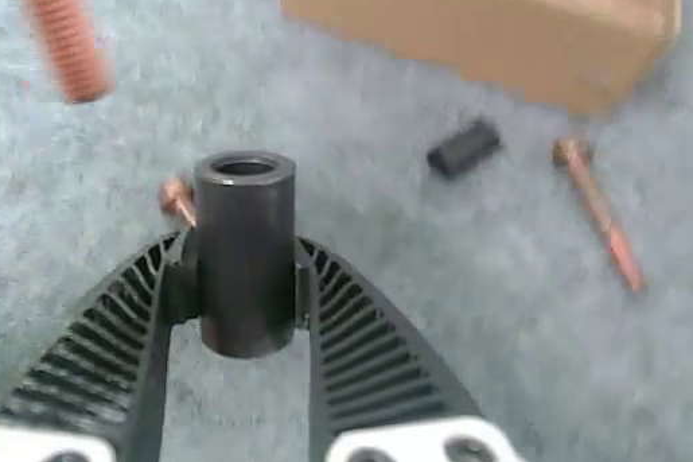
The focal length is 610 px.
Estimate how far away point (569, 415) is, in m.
0.249
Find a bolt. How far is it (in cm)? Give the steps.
Pixel: (572, 152)
Edge pixels: (562, 138), (642, 274)
Apparent size = √((642 - 562)² + (274 - 138)²) = 158 px
Actual size ≈ 7.2 cm
Distance = focal length × actual size / apparent size = 610 × 7.2 / 158 = 27.8 cm
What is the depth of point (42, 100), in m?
0.327
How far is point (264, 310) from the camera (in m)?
0.121
